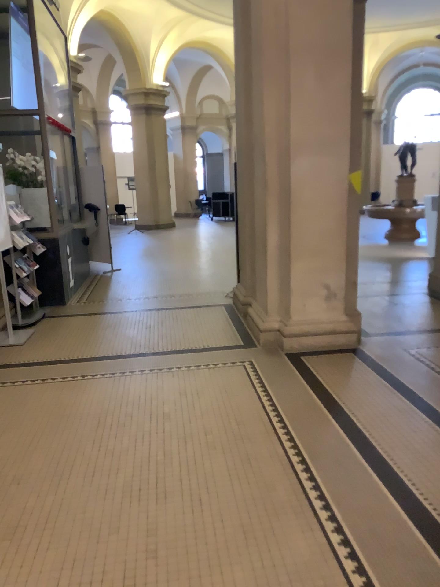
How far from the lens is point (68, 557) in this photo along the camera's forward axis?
6.78ft

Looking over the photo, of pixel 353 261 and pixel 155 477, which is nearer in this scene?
pixel 155 477

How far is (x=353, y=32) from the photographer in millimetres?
3996

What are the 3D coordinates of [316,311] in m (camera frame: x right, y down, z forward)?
(0.90, 0.23, 4.49)

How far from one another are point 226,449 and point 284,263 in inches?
79.5

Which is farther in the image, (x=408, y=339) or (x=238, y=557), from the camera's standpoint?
(x=408, y=339)

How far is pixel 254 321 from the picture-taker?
4891 mm

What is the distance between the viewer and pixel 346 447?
285cm

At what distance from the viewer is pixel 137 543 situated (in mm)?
2133

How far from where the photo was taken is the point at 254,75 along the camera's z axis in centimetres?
428

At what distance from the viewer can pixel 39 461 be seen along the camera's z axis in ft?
9.27

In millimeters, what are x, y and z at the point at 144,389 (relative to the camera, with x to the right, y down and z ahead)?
(-576, 793, 3738)

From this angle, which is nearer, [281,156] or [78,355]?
[281,156]

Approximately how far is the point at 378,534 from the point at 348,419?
107cm

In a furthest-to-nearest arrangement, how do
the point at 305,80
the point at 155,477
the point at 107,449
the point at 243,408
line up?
the point at 305,80 > the point at 243,408 > the point at 107,449 > the point at 155,477

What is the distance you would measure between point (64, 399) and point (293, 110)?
297 centimetres

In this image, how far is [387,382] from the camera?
12.1 feet

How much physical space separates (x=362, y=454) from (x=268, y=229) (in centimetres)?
241

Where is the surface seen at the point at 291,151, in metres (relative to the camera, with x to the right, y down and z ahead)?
(0.62, -1.17, 4.16)

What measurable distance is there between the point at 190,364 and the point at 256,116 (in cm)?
230

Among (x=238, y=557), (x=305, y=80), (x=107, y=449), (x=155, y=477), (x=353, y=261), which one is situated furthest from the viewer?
(x=353, y=261)

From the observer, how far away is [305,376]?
154 inches

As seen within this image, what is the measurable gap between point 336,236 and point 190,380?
183 cm
